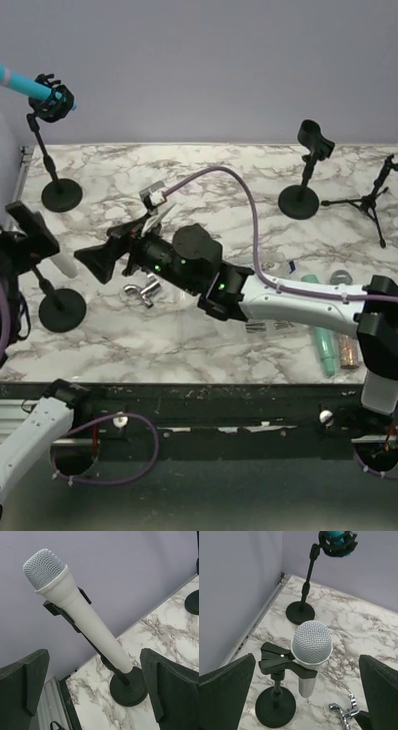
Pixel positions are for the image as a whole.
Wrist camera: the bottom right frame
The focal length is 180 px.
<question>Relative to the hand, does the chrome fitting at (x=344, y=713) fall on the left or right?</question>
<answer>right</answer>
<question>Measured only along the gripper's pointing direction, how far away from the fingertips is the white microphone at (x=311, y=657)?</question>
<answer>2.9 cm</answer>
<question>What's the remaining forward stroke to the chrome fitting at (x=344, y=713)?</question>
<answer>7.8 cm</answer>
